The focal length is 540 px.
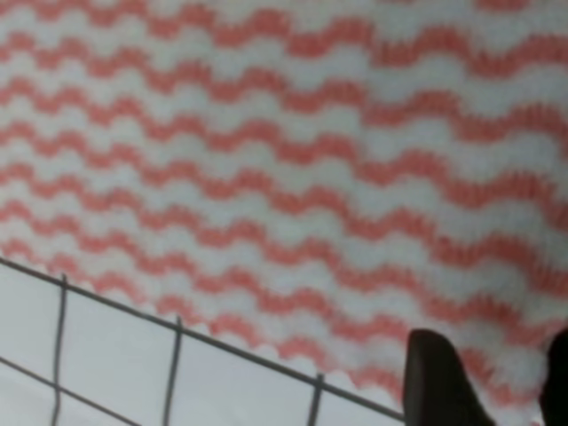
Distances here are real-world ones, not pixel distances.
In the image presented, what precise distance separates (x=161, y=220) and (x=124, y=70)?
46mm

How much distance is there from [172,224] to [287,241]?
1.52 inches

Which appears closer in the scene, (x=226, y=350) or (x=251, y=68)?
(x=251, y=68)

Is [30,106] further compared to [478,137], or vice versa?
[30,106]

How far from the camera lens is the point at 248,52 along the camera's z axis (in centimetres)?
14.6

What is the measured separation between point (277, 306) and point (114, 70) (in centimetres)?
8.7

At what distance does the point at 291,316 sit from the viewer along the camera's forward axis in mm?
153

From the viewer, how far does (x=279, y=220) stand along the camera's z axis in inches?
5.90

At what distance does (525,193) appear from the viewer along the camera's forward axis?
123mm

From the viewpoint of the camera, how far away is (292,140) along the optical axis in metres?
0.145

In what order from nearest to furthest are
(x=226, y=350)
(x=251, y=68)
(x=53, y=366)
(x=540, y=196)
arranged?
(x=540, y=196)
(x=251, y=68)
(x=226, y=350)
(x=53, y=366)

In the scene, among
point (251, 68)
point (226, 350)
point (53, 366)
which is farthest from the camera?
point (53, 366)

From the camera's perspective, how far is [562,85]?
11.7 centimetres

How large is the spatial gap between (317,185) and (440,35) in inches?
1.82

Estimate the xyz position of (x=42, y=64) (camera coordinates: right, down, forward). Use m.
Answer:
(-0.076, -0.054, 0.177)

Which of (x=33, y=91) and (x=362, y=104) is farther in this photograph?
(x=33, y=91)

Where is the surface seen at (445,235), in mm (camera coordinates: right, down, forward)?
(42, 2, 132)

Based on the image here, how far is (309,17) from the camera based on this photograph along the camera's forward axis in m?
0.138

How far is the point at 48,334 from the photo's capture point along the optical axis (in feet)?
0.651

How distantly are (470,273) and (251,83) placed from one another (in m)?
0.075

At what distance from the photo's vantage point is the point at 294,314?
153 mm

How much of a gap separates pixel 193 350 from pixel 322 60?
3.80 inches

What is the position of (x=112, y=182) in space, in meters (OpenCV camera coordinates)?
(-0.052, -0.015, 0.173)
